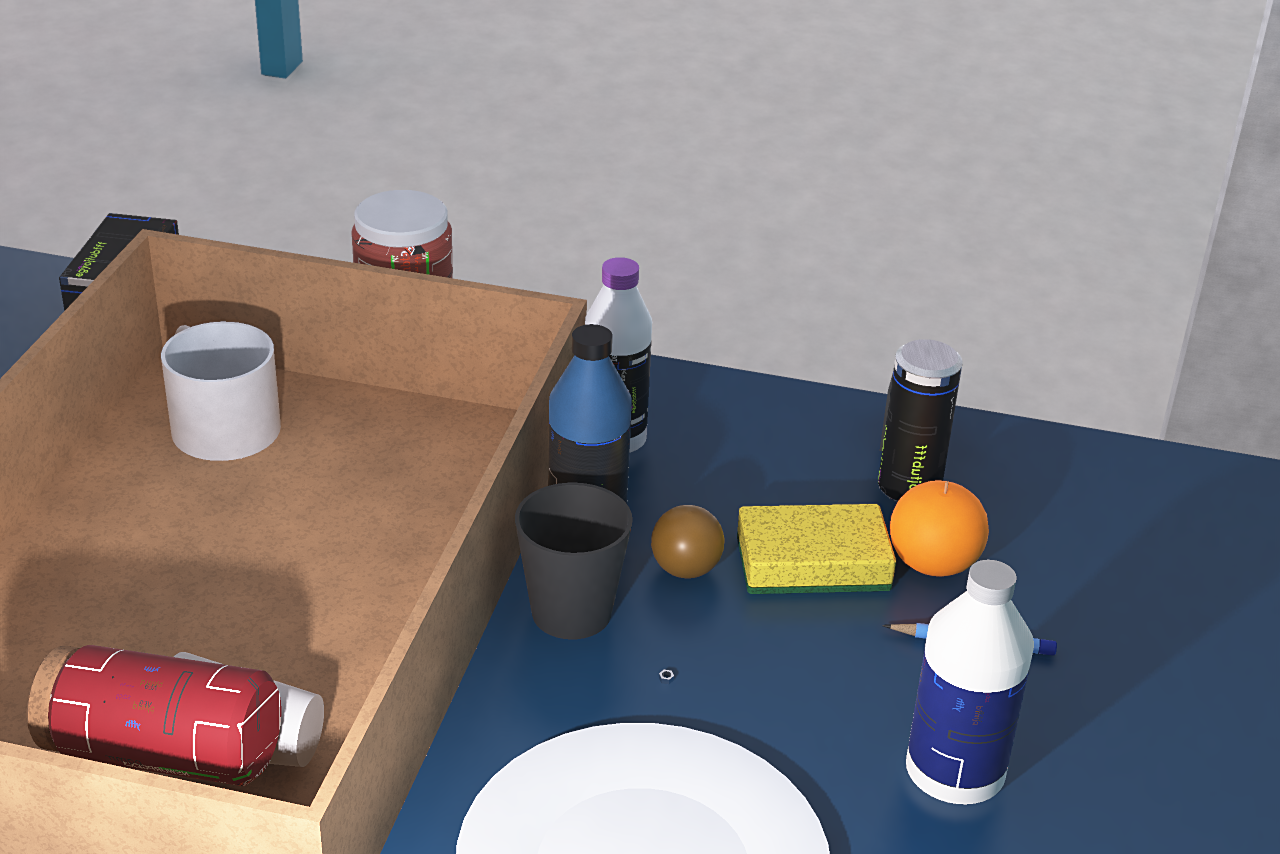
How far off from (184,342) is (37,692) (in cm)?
45.8

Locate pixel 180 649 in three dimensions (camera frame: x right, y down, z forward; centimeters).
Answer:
(-33.5, 16.2, 135.2)

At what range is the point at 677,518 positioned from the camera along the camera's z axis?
141.6cm

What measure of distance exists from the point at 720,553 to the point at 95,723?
0.49 meters

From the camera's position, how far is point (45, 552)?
143.5cm

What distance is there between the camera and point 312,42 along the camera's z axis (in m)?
3.72

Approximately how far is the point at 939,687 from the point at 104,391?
0.77 meters

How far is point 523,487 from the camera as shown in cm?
143.3

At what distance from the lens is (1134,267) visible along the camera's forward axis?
10.207 feet

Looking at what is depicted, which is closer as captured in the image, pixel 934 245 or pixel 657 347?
pixel 657 347

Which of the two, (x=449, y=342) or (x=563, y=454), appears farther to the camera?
(x=449, y=342)

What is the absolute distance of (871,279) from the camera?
304.6 cm

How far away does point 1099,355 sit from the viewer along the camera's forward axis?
2.88 metres

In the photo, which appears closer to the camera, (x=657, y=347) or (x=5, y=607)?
(x=5, y=607)

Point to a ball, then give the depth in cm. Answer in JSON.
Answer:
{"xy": [687, 541], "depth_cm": 140.7}

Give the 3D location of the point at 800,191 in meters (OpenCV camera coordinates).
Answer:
(0.284, -0.417, 3.286)

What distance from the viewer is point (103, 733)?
1.15 metres

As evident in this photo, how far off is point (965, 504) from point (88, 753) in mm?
666

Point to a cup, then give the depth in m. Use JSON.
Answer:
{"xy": [572, 579], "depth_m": 1.335}
